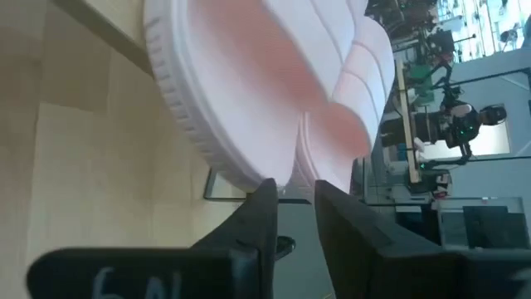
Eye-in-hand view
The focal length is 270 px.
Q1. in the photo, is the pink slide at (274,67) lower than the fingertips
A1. no

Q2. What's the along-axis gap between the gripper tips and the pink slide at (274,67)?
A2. 42 millimetres

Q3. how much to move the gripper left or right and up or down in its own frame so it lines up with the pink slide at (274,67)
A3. left by 6 millimetres, up by 47 millimetres

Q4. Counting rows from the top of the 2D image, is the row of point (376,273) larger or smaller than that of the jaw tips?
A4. larger

